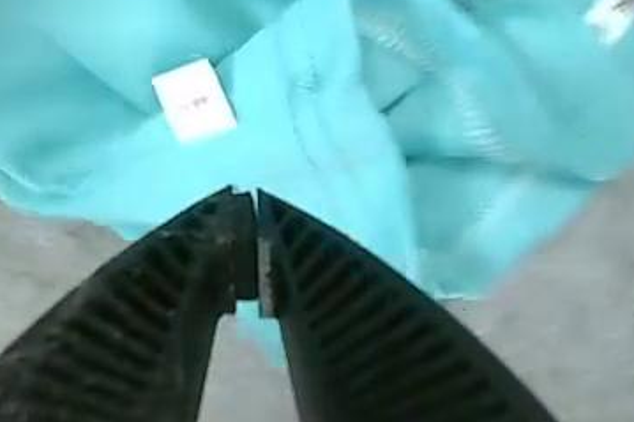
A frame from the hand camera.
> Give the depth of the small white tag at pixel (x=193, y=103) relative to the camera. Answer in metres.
0.213
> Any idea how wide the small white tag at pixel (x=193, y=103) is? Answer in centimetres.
1.7
